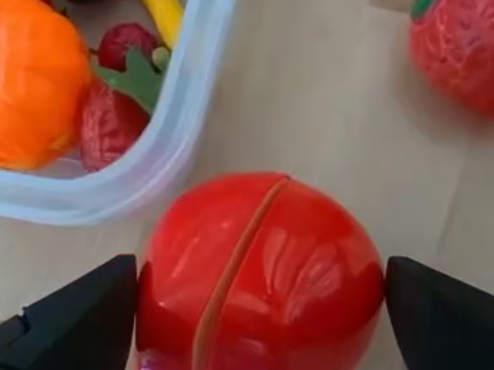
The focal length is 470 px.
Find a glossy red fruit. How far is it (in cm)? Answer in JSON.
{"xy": [263, 281], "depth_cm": 9.5}
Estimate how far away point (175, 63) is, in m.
0.09
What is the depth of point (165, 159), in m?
0.08
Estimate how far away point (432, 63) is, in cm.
13.0
